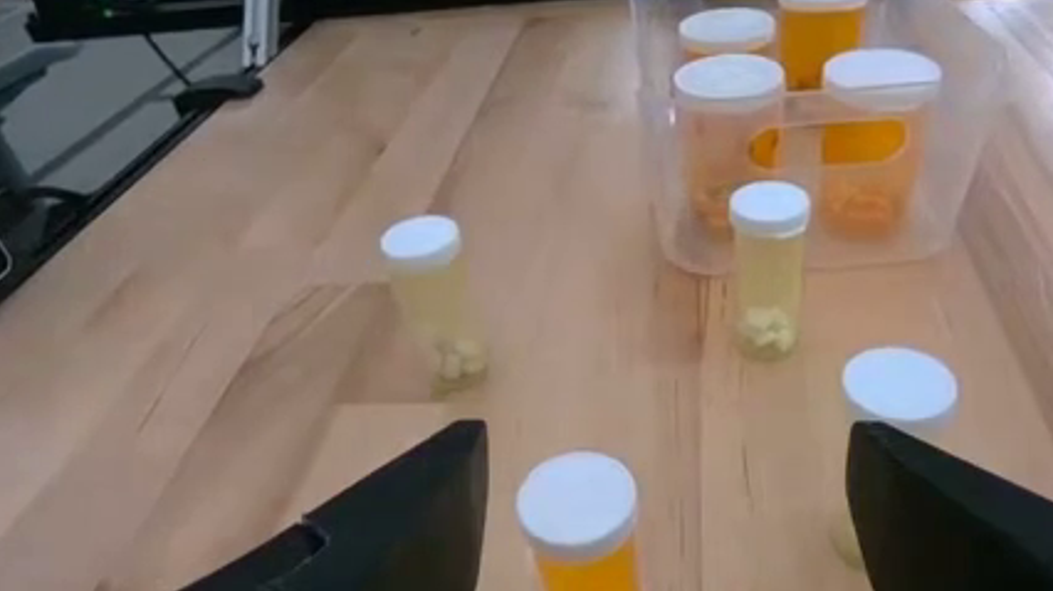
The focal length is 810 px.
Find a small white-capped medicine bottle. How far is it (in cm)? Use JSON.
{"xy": [418, 243], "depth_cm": 26.1}
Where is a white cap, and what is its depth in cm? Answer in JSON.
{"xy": [577, 490], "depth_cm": 16.6}
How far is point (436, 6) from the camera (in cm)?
67.5
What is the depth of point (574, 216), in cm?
37.4
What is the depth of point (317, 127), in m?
0.483
